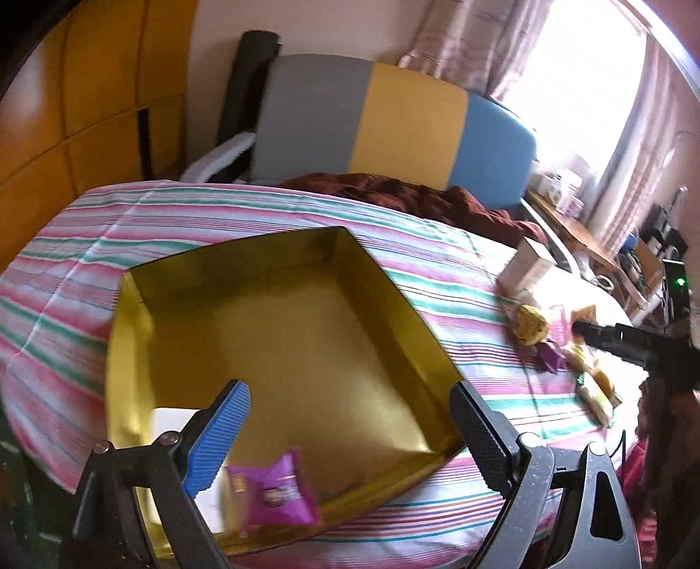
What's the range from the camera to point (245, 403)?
Roughly 11cm from the viewpoint.

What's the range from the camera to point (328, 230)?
Roughly 32cm from the viewpoint.

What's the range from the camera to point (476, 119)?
Roughly 77cm from the viewpoint.

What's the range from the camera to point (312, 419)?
Roughly 22cm from the viewpoint.

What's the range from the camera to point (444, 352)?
Roughly 22cm from the viewpoint.

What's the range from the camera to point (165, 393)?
Roughly 20cm from the viewpoint.

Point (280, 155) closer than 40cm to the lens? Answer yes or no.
No.

